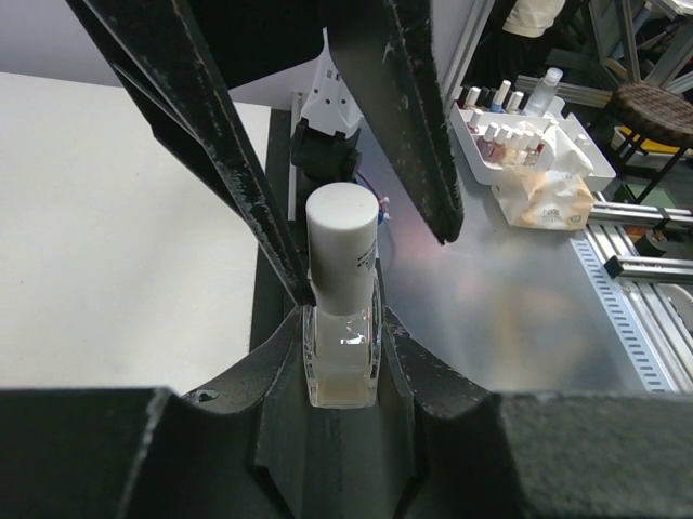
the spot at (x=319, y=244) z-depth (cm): 9.4
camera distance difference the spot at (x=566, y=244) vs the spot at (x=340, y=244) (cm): 60.8
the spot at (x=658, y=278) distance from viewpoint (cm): 67.9
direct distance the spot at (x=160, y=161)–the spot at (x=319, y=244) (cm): 62.7
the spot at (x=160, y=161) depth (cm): 63.5
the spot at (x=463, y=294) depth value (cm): 59.2
